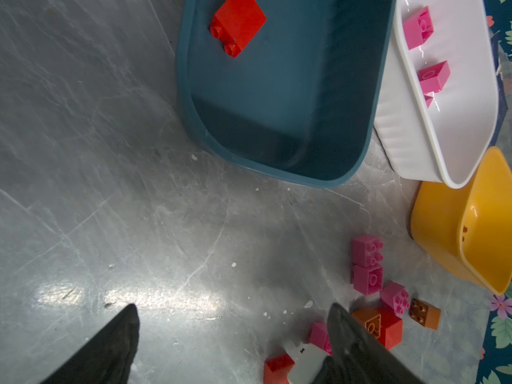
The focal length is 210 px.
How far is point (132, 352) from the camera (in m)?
0.090
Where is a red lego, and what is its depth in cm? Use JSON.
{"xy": [238, 20], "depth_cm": 17.4}
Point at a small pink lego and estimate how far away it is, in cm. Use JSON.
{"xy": [434, 75], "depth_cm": 28.5}
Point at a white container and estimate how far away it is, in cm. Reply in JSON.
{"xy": [419, 148], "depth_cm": 24.9}
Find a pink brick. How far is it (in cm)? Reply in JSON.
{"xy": [368, 244], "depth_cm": 27.1}
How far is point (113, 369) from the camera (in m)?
0.079
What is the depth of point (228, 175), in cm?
20.1
